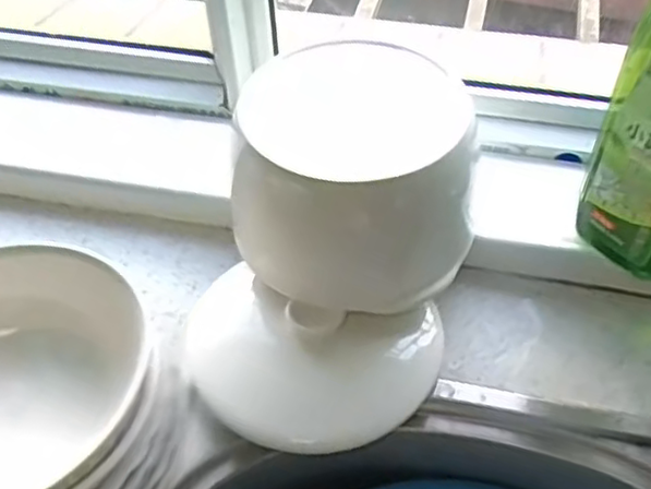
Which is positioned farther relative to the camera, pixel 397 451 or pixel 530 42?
pixel 530 42

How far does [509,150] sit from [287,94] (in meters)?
0.217

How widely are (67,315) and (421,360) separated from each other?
26.1cm

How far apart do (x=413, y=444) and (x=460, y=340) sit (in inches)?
3.49

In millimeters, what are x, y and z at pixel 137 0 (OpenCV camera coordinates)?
(-213, -277, 836)

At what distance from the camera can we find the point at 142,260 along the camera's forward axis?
0.623 meters

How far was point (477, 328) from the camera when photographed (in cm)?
56.7

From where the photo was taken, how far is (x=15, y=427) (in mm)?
436

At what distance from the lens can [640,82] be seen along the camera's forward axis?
44.3cm

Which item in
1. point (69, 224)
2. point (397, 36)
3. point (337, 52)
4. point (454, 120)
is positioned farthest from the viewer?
point (397, 36)

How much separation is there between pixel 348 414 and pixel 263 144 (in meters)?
0.207

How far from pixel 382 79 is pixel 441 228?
4.55 inches

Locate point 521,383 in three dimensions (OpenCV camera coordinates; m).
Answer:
(0.145, 0.103, 0.534)

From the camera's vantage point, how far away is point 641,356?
542 millimetres

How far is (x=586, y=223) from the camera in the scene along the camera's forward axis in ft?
1.823

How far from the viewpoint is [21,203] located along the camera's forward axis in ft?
2.155

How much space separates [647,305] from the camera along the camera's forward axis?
0.568 meters

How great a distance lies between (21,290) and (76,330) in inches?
1.59

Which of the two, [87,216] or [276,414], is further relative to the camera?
[87,216]

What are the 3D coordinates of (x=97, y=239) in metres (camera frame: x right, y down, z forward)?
(-0.198, -0.004, 0.639)

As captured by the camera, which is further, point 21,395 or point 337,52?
point 337,52

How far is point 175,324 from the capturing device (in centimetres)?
57.4

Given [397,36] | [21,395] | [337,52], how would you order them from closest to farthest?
[21,395]
[337,52]
[397,36]
